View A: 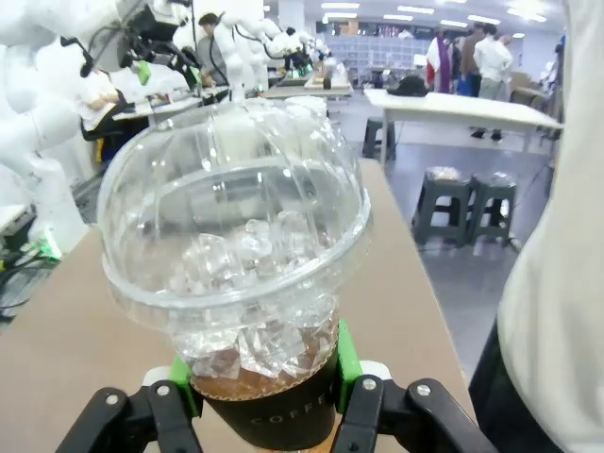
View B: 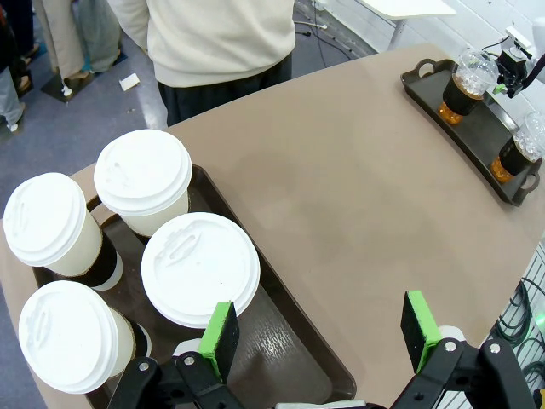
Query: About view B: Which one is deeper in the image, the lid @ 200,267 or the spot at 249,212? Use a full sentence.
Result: Depth comparison of the spot at 249,212 and the lid @ 200,267: the farther is the spot at 249,212.
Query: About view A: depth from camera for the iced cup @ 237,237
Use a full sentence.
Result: The scene depth at the iced cup @ 237,237 is 9.3 cm.
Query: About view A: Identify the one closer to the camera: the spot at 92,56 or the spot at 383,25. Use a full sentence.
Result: Of the spot at 92,56 and the spot at 383,25, the shallower in depth is the spot at 92,56.
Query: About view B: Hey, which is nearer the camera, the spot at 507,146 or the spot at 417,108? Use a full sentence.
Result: Looking at the spot at 507,146 and the spot at 417,108, what sits nearer the lens is the spot at 507,146.
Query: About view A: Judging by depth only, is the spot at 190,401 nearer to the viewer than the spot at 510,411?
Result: Yep
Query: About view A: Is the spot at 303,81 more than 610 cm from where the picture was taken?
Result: Nope
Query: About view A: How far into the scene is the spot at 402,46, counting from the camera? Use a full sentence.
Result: The scene depth at the spot at 402,46 is 509.4 cm.
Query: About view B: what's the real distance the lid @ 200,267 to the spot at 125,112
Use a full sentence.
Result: Measured point to point, the lid @ 200,267 and the spot at 125,112 are 167.1 cm apart.
